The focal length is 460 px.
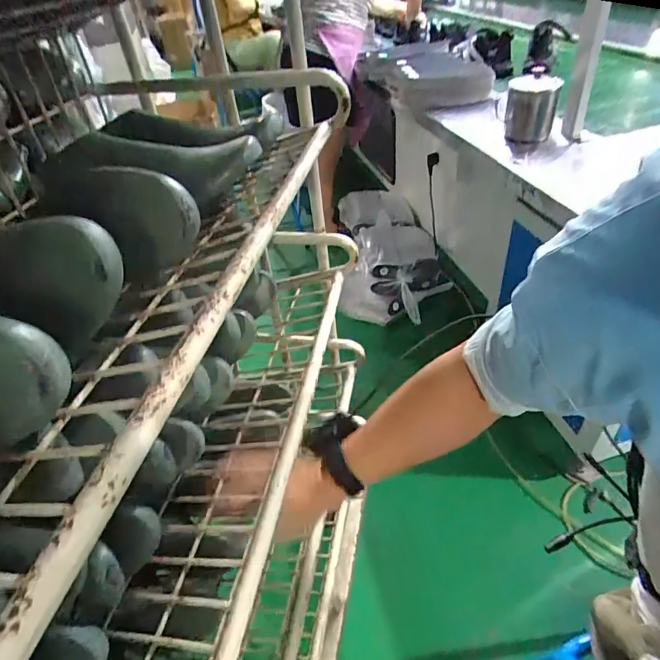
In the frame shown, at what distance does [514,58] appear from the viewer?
1.474 meters

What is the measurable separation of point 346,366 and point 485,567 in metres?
0.635

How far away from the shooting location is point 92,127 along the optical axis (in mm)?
594

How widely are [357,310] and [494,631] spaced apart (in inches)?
39.32

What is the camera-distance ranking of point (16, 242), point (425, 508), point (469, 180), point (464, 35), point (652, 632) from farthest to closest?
point (464, 35), point (469, 180), point (425, 508), point (652, 632), point (16, 242)

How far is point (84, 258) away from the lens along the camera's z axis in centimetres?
27.5

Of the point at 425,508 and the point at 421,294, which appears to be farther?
the point at 421,294

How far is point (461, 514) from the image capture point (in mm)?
1145

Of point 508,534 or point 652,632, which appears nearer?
point 652,632

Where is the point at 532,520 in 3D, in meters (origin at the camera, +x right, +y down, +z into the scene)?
(0.495, 0.466, 1.114)

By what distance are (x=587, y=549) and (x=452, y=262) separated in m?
0.906

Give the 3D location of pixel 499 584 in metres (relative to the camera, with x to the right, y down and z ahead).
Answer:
(0.385, 0.576, 1.033)

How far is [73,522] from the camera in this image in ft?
0.609

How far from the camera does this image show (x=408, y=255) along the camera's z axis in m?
1.575

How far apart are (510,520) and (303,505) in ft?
2.709

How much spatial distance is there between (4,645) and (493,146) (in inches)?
51.37

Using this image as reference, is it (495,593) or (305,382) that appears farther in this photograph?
(495,593)

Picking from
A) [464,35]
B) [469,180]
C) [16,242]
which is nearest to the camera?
[16,242]

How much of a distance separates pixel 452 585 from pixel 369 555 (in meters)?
0.198

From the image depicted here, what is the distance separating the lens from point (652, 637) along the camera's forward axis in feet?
1.253

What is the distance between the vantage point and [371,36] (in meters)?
2.037

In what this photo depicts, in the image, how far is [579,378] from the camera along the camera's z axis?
0.954 feet

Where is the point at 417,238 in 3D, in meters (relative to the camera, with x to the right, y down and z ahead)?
(0.322, -0.336, 1.675)
